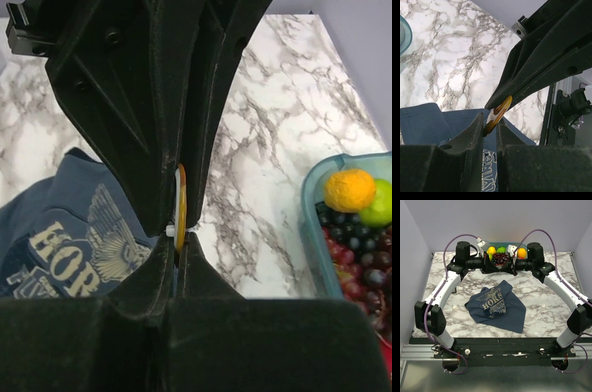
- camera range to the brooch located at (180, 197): 13.3 cm
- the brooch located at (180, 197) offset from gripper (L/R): Right by 0.1 cm
